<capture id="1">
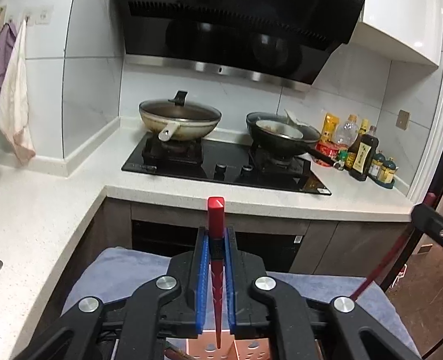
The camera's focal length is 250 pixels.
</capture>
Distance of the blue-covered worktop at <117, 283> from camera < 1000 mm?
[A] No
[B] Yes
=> B
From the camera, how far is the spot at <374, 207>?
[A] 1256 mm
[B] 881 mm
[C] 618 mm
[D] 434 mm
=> B
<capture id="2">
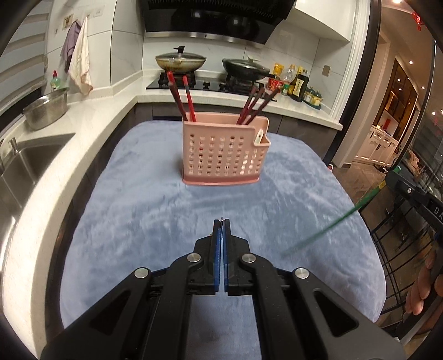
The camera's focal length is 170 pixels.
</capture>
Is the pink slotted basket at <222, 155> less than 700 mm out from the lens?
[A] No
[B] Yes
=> B
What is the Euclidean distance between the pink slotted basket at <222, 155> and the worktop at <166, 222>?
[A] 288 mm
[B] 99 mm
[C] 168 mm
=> C
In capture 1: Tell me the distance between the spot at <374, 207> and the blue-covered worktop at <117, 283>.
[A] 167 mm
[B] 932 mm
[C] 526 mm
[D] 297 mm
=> B
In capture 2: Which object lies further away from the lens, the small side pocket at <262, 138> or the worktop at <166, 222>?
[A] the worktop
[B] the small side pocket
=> B
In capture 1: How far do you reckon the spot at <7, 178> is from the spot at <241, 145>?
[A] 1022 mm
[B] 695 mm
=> A
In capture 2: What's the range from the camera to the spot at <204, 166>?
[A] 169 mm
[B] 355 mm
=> B
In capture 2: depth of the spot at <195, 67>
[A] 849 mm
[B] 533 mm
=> A
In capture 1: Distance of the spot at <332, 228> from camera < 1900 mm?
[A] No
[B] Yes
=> B
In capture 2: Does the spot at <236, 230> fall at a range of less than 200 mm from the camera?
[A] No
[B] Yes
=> A
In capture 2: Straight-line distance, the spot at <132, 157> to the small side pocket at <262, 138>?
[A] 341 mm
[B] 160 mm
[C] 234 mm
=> A
